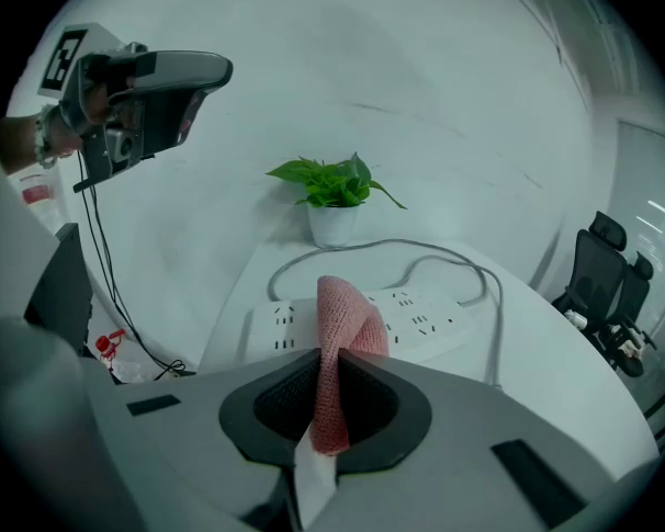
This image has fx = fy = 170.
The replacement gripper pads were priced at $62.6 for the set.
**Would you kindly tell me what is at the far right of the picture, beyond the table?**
There are black office chairs at the far right.

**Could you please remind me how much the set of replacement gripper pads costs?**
The set of replacement gripper pads costs $62.6.

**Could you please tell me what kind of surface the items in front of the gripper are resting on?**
A white tabletop.

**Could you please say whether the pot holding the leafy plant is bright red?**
No, the pot is white.

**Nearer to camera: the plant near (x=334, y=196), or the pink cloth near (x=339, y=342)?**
The pink cloth

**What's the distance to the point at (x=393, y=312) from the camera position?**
0.158 m

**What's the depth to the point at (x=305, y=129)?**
0.286 m

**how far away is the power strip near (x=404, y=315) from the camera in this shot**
0.154 m

